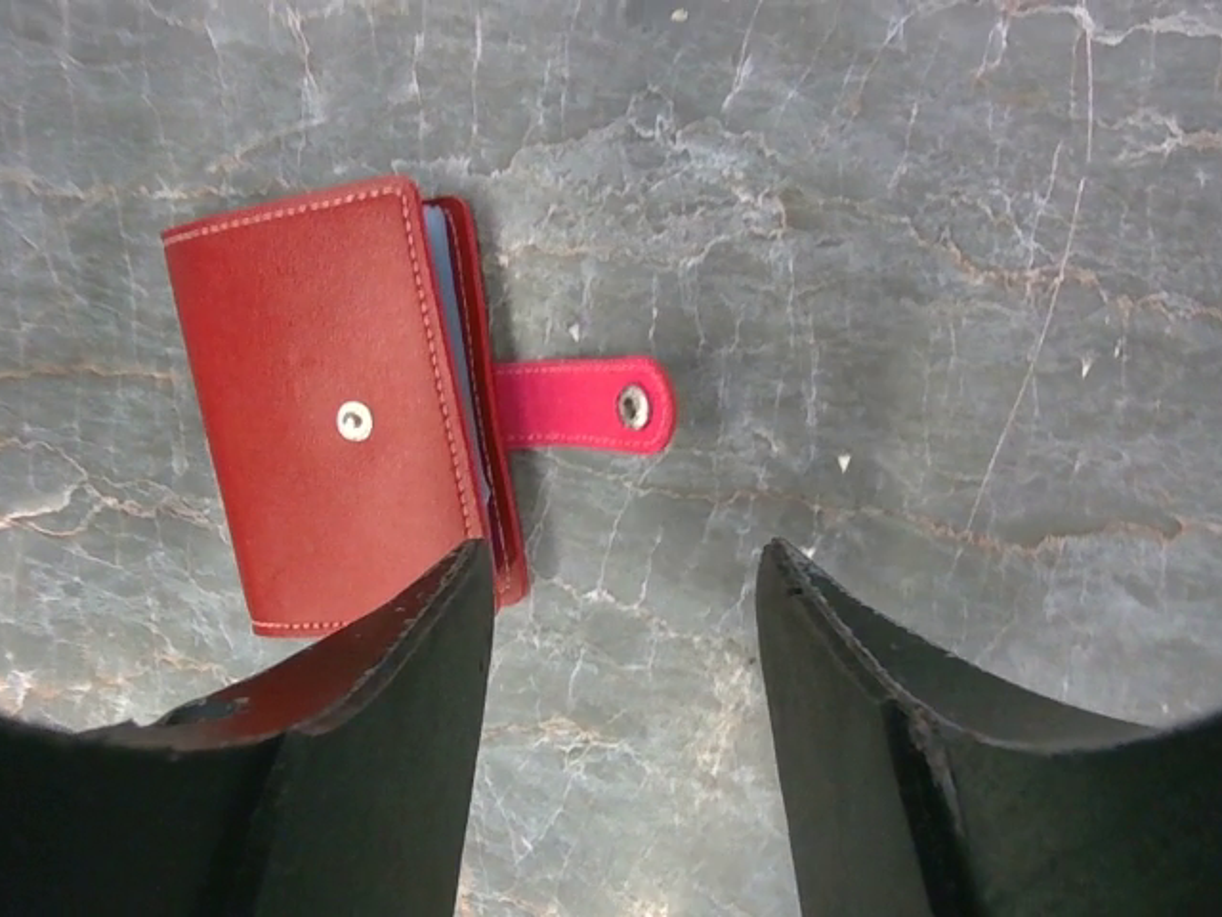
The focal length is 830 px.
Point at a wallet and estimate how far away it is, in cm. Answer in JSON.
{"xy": [365, 411], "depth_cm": 19.1}
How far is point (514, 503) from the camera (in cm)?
20.9
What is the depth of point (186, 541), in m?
0.233
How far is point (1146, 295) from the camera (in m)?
0.180
